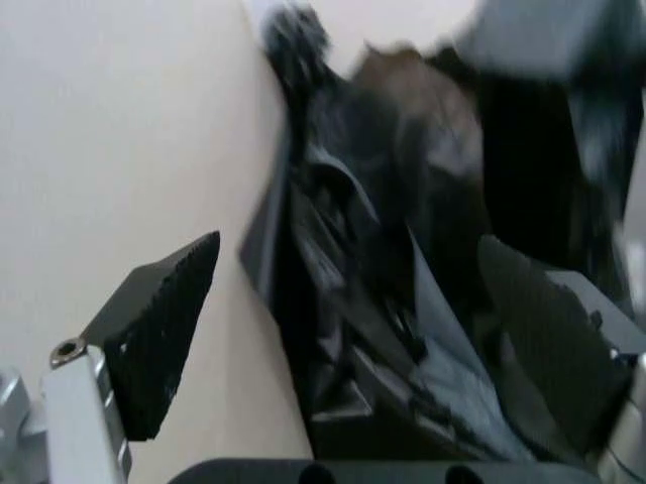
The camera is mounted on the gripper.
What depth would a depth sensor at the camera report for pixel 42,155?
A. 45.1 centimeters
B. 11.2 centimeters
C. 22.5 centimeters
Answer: C
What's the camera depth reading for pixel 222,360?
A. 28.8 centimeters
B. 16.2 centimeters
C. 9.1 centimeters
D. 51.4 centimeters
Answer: A
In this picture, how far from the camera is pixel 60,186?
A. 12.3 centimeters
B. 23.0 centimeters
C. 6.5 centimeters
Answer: B
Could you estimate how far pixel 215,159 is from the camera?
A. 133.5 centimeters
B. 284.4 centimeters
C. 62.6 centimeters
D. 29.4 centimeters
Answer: D
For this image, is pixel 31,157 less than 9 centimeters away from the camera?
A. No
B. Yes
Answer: A
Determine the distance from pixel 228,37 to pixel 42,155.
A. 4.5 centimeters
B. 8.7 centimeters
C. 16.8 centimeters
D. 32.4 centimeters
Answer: C
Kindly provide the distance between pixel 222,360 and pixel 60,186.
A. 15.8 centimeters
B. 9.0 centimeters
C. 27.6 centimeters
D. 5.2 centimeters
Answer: A
